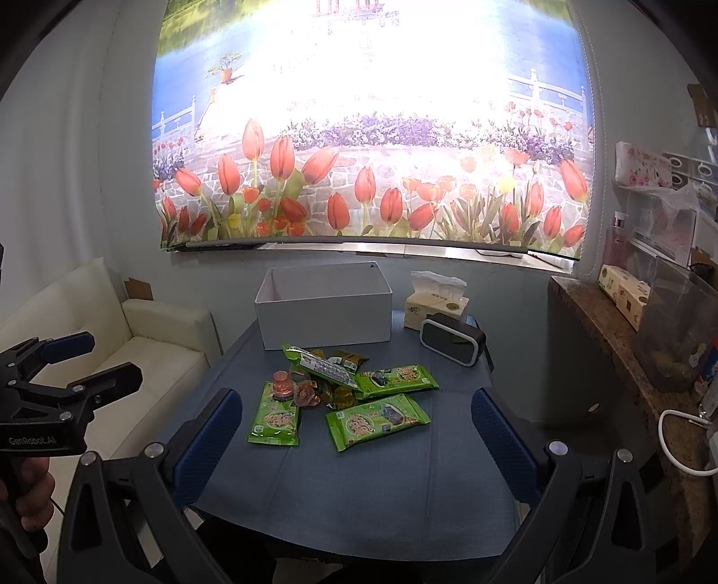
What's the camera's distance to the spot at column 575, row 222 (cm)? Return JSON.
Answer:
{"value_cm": 57.2}
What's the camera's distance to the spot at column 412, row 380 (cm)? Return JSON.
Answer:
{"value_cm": 47.7}
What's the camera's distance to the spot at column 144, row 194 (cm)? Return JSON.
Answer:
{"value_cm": 84.4}
